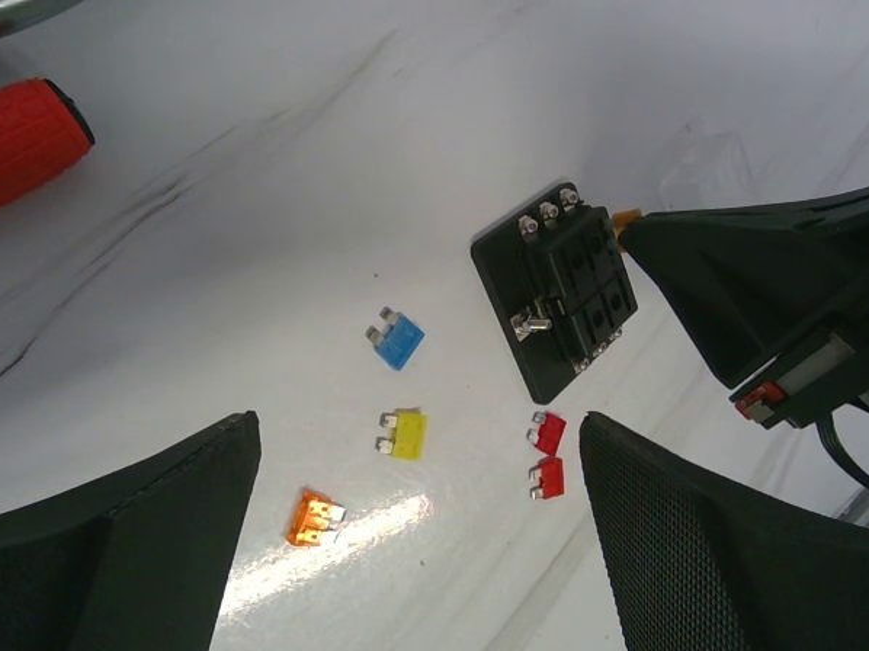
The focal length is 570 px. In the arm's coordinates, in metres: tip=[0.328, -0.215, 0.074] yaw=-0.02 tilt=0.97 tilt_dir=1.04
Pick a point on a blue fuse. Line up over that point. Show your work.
Blue fuse: pixel (397, 342)
Spot straight below the gripper: (293, 390)
Gap right in the picture ~ 0.043 m
Gap up in the picture ~ 0.016 m
Picture right, in the arm's axes = (cos(yaw), sin(yaw)) = (cos(-0.02), sin(-0.02)) = (1.000, -0.020)
Picture up, in the arm's axes = (-sin(yaw), cos(yaw)) = (0.020, 1.000)
Move = gap right * picture right + gap up * picture up = 0.043 * (1.000, -0.020) + 0.016 * (0.020, 1.000) = (0.043, 0.015) m
Goal = tip + move = (0.328, -0.215) + (0.043, 0.015) = (0.371, -0.200) m
Distance to move = sqrt(0.043**2 + 0.015**2) = 0.046 m
Lined up before the move (within 0.02 m)? 0.046 >= 0.02, so no
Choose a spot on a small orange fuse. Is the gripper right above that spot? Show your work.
Small orange fuse: pixel (317, 519)
Spot straight below the gripper: (293, 390)
Gap right in the picture ~ 0.007 m
Gap up in the picture ~ -0.049 m
Picture right, in the arm's axes = (cos(yaw), sin(yaw)) = (cos(-0.02), sin(-0.02)) = (1.000, -0.020)
Picture up, in the arm's axes = (-sin(yaw), cos(yaw)) = (0.020, 1.000)
Move = gap right * picture right + gap up * picture up = 0.007 * (1.000, -0.020) + (-0.049) * (0.020, 1.000) = (0.006, -0.049) m
Goal = tip + move = (0.328, -0.215) + (0.006, -0.049) = (0.334, -0.264) m
Distance to move = sqrt(0.006**2 + (-0.049)**2) = 0.049 m
Lined up (within 0.02 m)? 0.049 >= 0.02, so no
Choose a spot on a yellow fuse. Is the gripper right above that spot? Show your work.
Yellow fuse: pixel (407, 425)
Spot straight below the gripper: (293, 390)
Gap right in the picture ~ 0.046 m
Gap up in the picture ~ -0.017 m
Picture right, in the arm's axes = (cos(yaw), sin(yaw)) = (cos(-0.02), sin(-0.02)) = (1.000, -0.020)
Picture up, in the arm's axes = (-sin(yaw), cos(yaw)) = (0.020, 1.000)
Move = gap right * picture right + gap up * picture up = 0.046 * (1.000, -0.020) + (-0.017) * (0.020, 1.000) = (0.046, -0.018) m
Goal = tip + move = (0.328, -0.215) + (0.046, -0.018) = (0.374, -0.233) m
Distance to move = sqrt(0.046**2 + (-0.018)**2) = 0.049 m
Lined up (within 0.02 m)? 0.049 >= 0.02, so no
